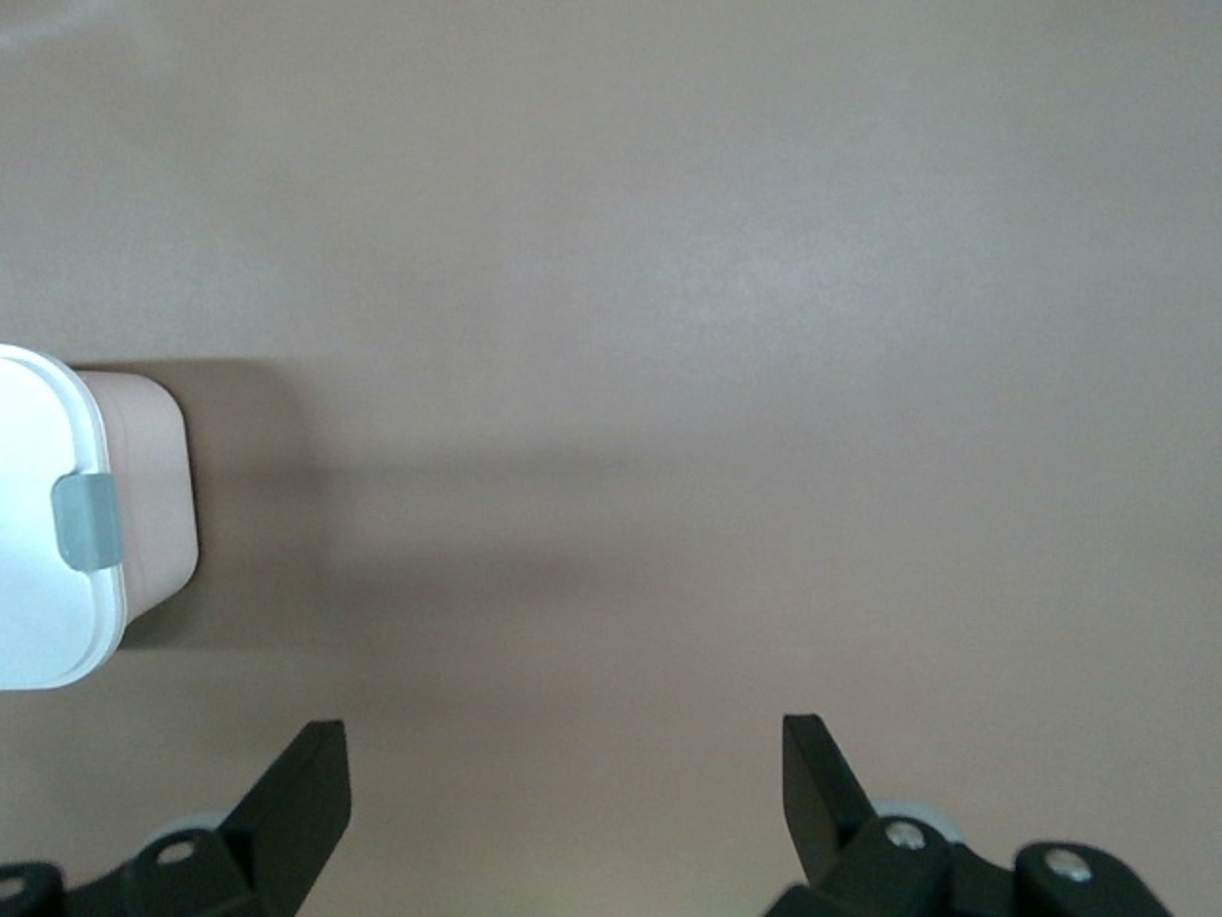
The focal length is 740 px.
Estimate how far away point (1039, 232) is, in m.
0.57
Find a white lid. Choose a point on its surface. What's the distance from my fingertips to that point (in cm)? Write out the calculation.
Where the fingertips would meet: pixel (567, 730), depth ≈ 16.4 cm
White lid: pixel (62, 545), depth ≈ 48.9 cm
Ahead = object depth − fingertip depth = 48.9 − 16.4 = 32.5 cm
Right of the fingertips ≈ -35.9 cm
Down from the fingertips ≈ -0.4 cm
Straight-line distance = √(ahead² + right² + down²) = √(32.5² + (-35.9)² + (-0.4)²) = 48.4 cm
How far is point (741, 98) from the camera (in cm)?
56.9
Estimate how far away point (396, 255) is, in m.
0.60
